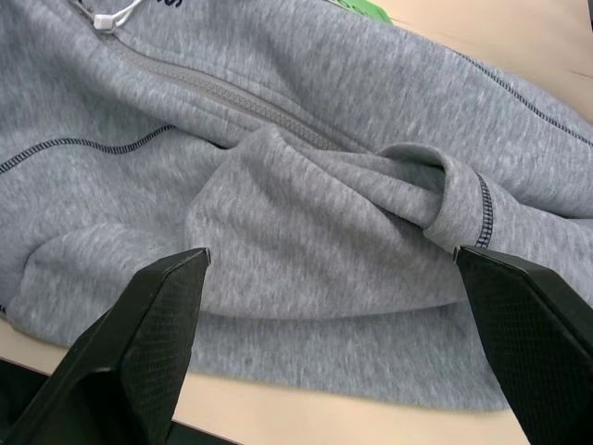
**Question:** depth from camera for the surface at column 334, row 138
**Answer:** 189 mm

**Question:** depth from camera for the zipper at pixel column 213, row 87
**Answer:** 196 mm

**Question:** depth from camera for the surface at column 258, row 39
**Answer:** 195 mm

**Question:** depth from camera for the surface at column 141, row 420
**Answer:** 61 mm

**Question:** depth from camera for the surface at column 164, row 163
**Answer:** 200 mm

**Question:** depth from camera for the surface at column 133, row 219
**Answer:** 190 mm

